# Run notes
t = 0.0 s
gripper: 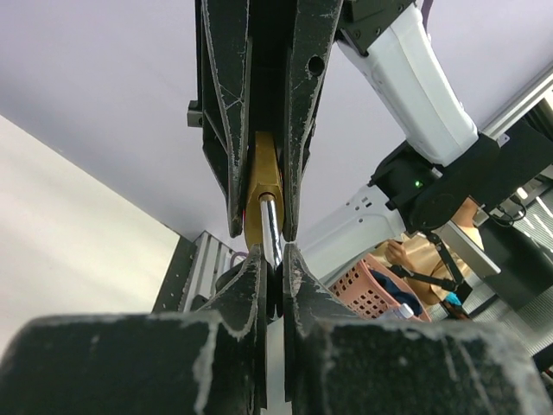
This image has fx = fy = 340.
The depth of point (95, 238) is 0.50 m.
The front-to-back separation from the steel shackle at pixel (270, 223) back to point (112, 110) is 0.50 m.
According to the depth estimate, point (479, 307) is 3.49 m from the camera.
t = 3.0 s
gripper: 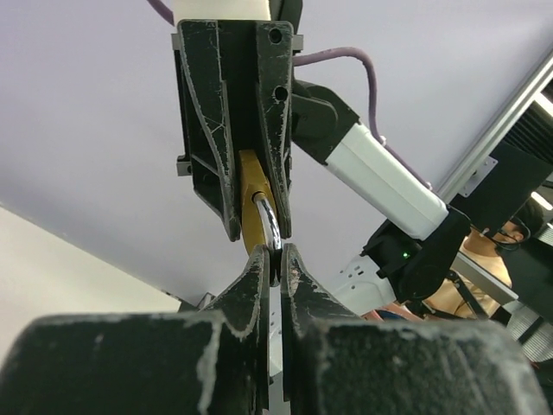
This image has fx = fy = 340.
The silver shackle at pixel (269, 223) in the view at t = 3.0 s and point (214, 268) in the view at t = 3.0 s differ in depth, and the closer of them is the silver shackle at pixel (269, 223) in the view at t = 3.0 s.
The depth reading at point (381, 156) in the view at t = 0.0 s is 0.72 m.
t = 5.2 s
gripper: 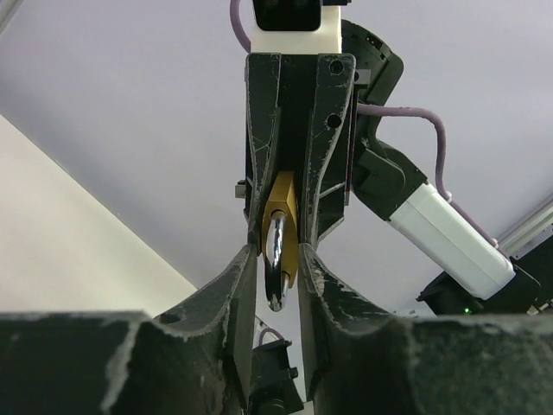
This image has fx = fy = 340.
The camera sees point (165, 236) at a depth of 0.74 m.
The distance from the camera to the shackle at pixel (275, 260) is 0.13 m.
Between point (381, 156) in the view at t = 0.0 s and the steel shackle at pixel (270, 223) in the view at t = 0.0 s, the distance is 0.64 m.
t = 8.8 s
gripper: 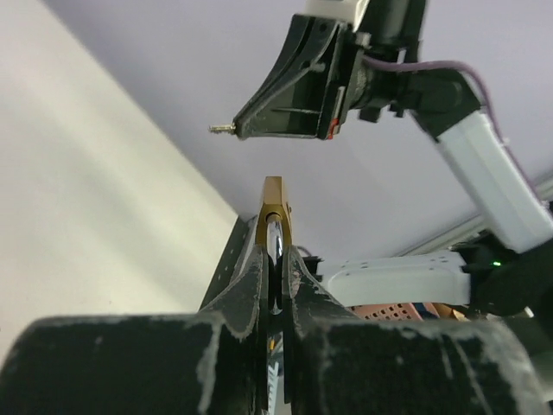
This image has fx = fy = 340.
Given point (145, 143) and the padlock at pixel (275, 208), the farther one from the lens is point (145, 143).
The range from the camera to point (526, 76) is 0.62 m.
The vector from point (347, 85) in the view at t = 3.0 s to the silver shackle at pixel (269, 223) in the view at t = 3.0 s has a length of 0.58 m.
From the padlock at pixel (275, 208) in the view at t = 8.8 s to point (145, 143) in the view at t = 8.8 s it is 0.51 m.
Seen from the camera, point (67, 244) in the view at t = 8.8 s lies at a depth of 0.36 m.
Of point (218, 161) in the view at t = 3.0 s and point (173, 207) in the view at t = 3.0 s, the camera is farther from point (173, 207) in the view at t = 3.0 s.
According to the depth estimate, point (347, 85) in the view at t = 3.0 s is 0.65 m from the camera.
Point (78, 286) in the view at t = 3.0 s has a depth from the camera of 0.55 m.
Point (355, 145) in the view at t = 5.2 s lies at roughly 0.29 m from the camera.
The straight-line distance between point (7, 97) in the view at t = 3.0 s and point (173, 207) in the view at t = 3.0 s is 0.35 m.
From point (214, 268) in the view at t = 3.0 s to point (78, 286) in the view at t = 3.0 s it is 0.27 m.
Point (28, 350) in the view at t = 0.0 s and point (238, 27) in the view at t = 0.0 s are 0.15 m apart.
